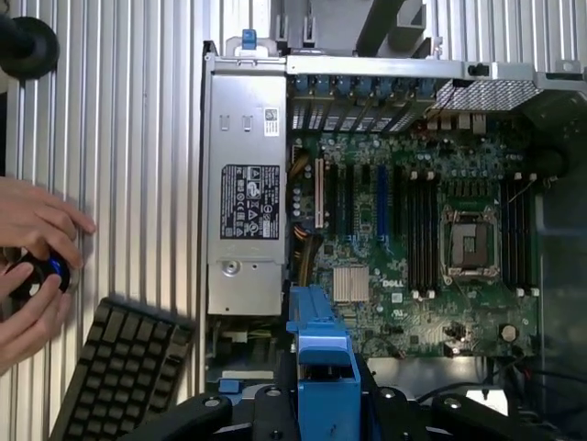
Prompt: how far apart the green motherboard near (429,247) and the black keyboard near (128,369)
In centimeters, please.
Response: 40.0

